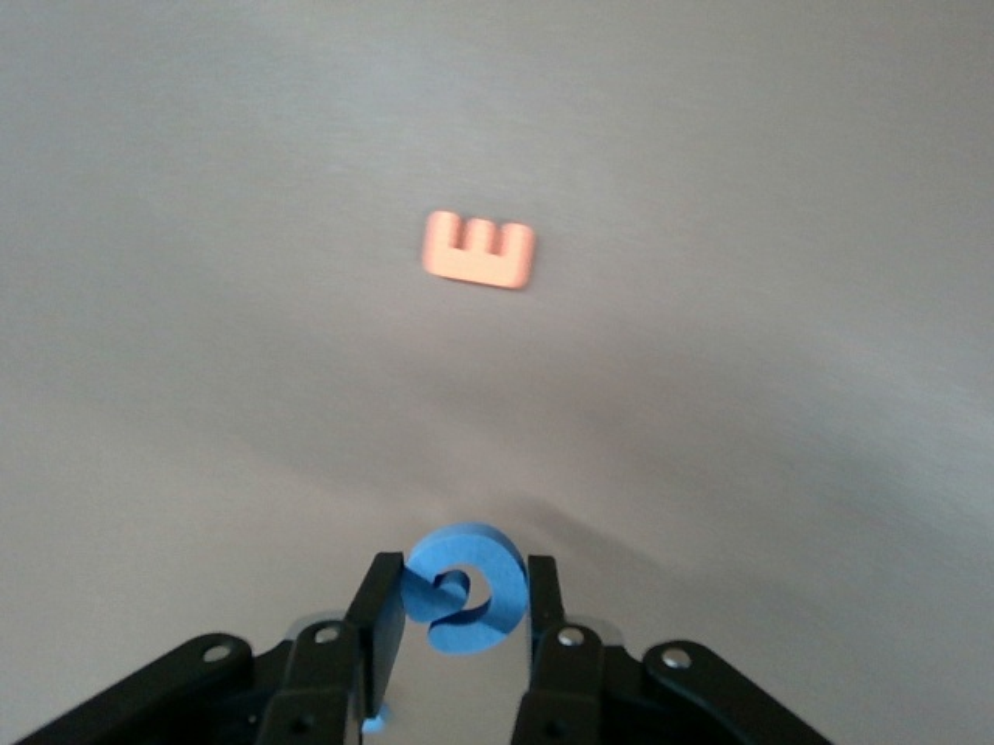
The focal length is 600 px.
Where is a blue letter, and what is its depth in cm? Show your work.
Pixel: (462, 587)
Endpoints: (424, 537), (505, 635)
Size in the image = sqrt((505 - 424)^2 + (635 - 537)^2) = 127 px
Physical size ≈ 3.2 cm
Depth = focal length * physical size / size in the image = 600 * 3.2 / 127 = 15.1 cm
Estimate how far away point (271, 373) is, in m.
0.215
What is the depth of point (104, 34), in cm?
20.1
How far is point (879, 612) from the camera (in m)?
0.204
